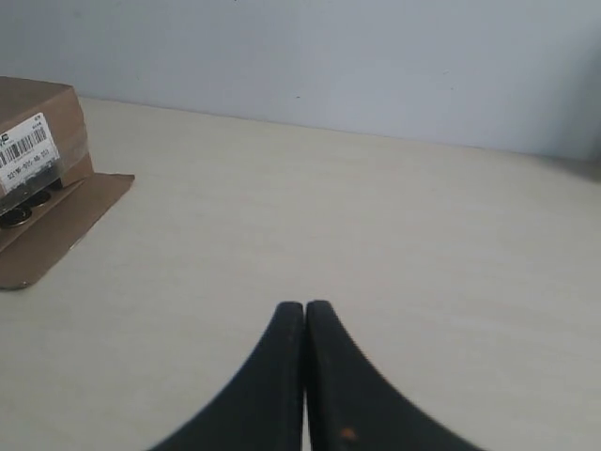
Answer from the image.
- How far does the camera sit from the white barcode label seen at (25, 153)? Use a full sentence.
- The white barcode label seen at (25, 153) sits 16.2 inches from the camera.
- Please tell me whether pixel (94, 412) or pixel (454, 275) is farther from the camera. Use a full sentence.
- Comparing how far pixel (94, 412) and pixel (454, 275) are from the camera, the farther is pixel (454, 275).
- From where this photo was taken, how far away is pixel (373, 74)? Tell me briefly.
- Measured from the camera, pixel (373, 74) is 24.6 inches away.
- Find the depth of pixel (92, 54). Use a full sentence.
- Relative to the camera, pixel (92, 54) sits at a depth of 27.2 inches.
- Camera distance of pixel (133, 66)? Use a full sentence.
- From where the picture was taken, pixel (133, 66) is about 27.1 inches away.
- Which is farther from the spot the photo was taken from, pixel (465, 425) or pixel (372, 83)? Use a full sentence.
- In terms of distance to the camera, between pixel (465, 425) and pixel (372, 83) the larger belongs to pixel (372, 83).
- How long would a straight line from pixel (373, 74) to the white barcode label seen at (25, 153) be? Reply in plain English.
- Straight-line distance, pixel (373, 74) to the white barcode label seen at (25, 153): 16.6 inches.
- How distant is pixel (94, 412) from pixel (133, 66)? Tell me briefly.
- As the crow flies, pixel (133, 66) to pixel (94, 412) is 21.0 inches.
